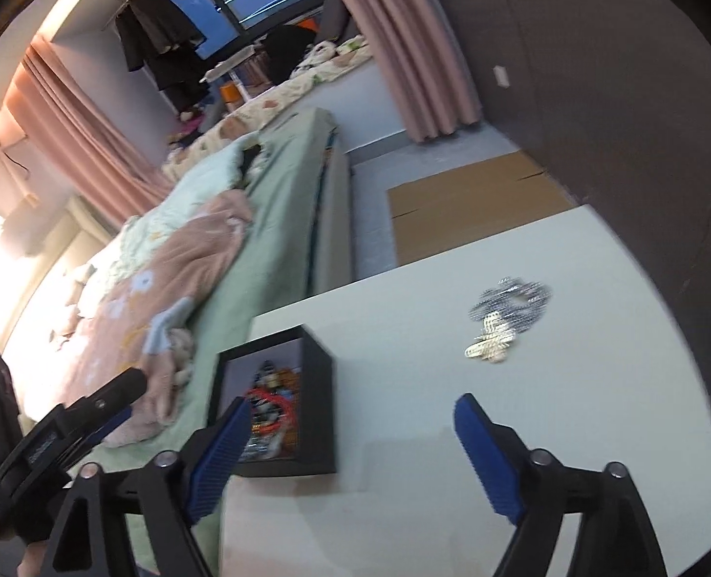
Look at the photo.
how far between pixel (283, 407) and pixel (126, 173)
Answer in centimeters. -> 211.8 cm
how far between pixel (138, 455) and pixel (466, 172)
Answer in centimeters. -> 143.7 cm
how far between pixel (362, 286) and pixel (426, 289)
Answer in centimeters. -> 7.6 cm
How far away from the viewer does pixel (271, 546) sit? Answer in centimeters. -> 18.0 cm
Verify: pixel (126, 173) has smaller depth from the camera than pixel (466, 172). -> no
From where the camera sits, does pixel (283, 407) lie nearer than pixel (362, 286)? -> yes
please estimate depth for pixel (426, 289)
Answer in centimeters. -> 29.9 cm
